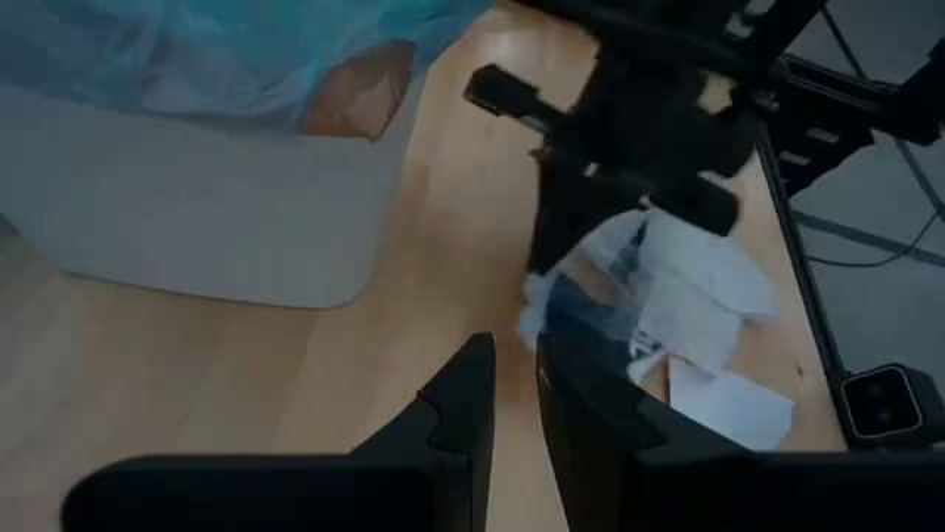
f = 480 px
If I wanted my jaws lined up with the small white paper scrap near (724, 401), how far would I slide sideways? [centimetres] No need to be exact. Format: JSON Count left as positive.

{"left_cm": -15}

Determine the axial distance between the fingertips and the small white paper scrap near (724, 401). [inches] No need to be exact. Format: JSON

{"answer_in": 7}

